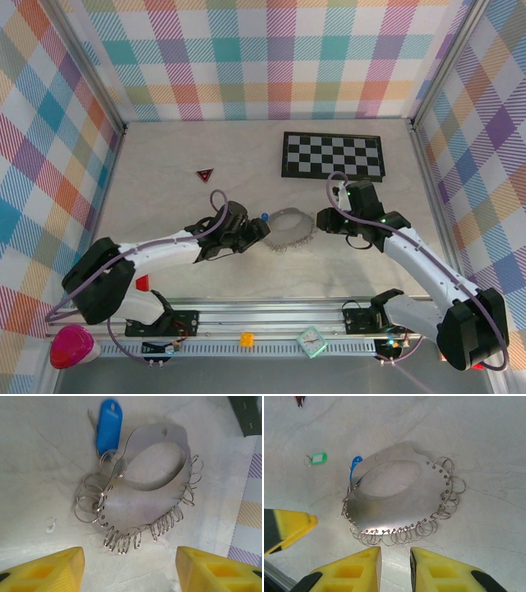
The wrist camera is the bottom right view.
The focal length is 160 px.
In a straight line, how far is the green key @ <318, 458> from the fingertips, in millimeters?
308 mm
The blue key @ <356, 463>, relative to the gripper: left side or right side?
left
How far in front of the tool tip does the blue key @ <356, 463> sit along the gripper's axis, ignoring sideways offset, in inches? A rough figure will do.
8 in
